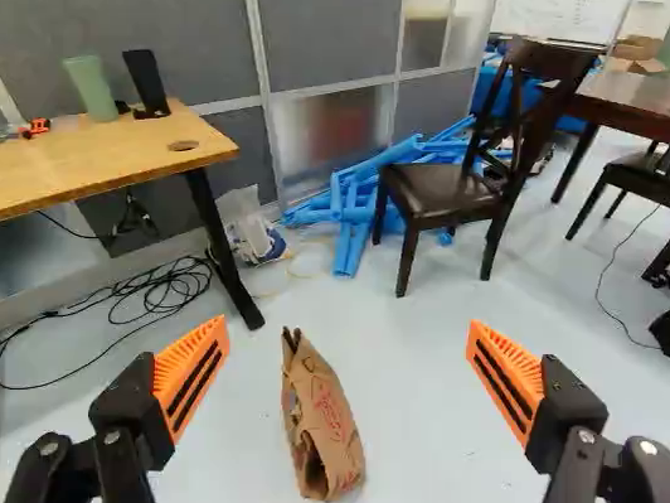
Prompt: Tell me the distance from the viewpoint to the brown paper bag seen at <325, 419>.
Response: 718 mm

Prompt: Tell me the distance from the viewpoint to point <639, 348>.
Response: 1062 mm

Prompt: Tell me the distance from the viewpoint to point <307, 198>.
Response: 1849 mm

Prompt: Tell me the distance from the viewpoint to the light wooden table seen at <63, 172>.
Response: 699 mm

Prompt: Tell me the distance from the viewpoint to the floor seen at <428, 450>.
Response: 847 mm

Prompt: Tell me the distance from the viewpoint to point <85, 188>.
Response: 653 mm

